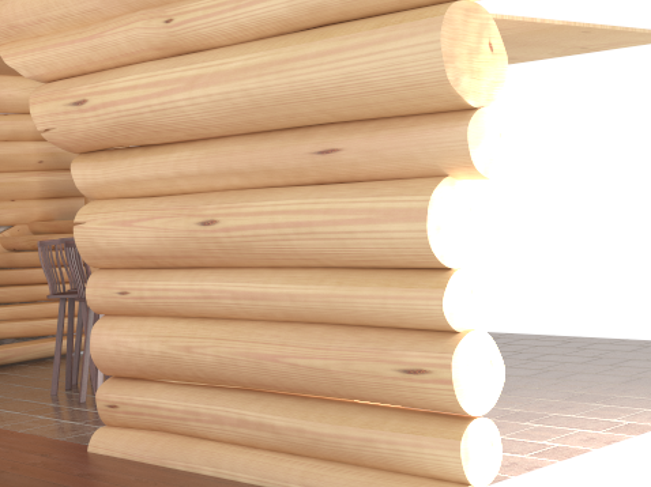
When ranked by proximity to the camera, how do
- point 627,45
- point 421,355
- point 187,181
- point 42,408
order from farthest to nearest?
point 627,45, point 42,408, point 187,181, point 421,355

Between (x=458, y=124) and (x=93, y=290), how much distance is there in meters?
3.01

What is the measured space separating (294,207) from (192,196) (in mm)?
954

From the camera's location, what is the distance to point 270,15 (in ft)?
21.4

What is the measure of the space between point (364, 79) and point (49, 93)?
281cm

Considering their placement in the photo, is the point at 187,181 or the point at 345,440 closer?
the point at 345,440

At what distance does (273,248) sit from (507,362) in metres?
4.81

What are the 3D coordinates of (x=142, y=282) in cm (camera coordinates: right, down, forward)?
(-113, 24, 742)

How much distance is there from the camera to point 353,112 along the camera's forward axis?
6216 mm

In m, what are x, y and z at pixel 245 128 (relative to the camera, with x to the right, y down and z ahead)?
(-0.45, -0.65, 6.79)

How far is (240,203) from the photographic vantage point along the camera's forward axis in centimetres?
677

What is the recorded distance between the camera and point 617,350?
11358mm

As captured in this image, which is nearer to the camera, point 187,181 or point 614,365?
point 187,181

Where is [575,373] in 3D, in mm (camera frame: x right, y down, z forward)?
(2021, 1055, 10113)

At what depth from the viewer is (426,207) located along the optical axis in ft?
19.1

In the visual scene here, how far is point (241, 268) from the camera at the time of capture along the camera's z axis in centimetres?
693

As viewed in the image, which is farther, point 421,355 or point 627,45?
point 627,45

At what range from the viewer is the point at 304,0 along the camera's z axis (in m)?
6.34

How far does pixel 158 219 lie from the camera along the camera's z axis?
722 centimetres

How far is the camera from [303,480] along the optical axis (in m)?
6.45

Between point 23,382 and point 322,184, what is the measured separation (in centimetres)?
542

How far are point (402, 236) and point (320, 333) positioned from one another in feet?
2.75

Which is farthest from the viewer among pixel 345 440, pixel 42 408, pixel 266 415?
pixel 42 408
